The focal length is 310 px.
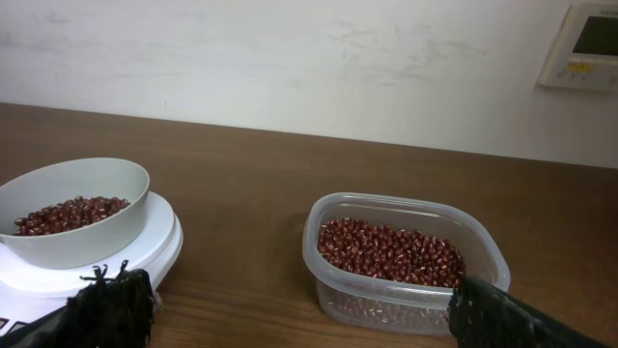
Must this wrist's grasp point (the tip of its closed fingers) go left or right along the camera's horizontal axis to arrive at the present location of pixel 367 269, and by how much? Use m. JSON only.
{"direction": "right", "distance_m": 0.053}

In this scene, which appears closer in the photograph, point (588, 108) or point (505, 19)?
point (505, 19)

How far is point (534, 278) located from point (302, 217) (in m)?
0.264

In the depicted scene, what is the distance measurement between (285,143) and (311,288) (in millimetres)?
330

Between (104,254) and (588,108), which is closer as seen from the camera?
(104,254)

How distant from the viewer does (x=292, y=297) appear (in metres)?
0.293

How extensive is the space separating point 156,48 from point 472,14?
1.806ft

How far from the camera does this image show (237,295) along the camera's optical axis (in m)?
0.291

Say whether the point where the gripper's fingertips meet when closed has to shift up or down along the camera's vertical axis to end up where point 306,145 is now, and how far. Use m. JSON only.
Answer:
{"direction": "up", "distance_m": 0.087}

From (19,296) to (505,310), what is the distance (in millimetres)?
328

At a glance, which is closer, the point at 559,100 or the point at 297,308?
the point at 297,308

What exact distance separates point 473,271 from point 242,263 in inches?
8.60

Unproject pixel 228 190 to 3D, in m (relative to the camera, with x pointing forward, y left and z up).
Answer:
(0.438, 0.109, -0.024)

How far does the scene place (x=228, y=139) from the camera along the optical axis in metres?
0.583

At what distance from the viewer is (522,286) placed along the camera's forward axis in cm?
32.3

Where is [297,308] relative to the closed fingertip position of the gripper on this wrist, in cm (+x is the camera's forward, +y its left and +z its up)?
(18.8, 0.7, -8.8)

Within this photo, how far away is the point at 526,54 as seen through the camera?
518 mm

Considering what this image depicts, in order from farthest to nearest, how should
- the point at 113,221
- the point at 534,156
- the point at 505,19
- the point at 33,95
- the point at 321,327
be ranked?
the point at 33,95, the point at 534,156, the point at 505,19, the point at 321,327, the point at 113,221

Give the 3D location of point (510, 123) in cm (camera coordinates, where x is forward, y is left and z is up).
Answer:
(57.4, -37.6, 9.3)

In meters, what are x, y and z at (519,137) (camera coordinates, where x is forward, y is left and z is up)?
(0.585, -0.400, 0.067)

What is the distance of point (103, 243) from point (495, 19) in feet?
1.997

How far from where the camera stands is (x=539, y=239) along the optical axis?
39.2 cm

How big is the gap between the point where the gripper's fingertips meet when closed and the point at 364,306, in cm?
17.1

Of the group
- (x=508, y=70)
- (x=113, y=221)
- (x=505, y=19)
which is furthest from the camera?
(x=508, y=70)

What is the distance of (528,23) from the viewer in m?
0.496

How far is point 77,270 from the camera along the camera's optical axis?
9.81 inches

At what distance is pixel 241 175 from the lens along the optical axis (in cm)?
47.7
